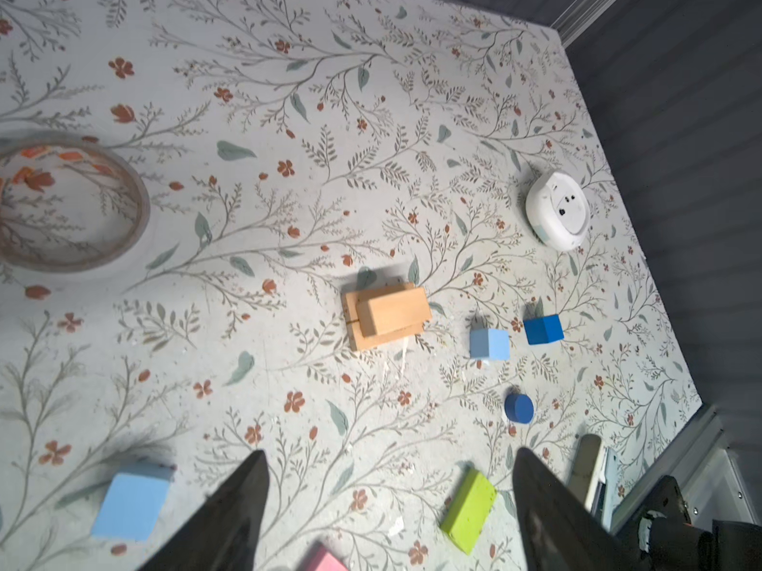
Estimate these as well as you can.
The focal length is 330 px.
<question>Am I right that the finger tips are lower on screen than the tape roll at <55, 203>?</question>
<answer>Yes.</answer>
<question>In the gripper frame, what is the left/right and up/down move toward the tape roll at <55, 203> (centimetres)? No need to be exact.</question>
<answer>Aligning the claw with the tape roll at <55, 203> in gripper coordinates takes 23 centimetres left and 3 centimetres up.</answer>
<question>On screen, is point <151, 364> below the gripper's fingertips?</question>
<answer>No.</answer>
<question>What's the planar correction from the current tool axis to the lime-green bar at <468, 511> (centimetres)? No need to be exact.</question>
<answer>The gripper should go 8 centimetres right and 23 centimetres down.</answer>
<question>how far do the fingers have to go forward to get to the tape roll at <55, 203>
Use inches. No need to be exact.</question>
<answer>The tape roll at <55, 203>: 7 inches.</answer>
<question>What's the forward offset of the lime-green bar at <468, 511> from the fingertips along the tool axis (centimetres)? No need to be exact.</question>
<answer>12 centimetres along the approach axis.</answer>
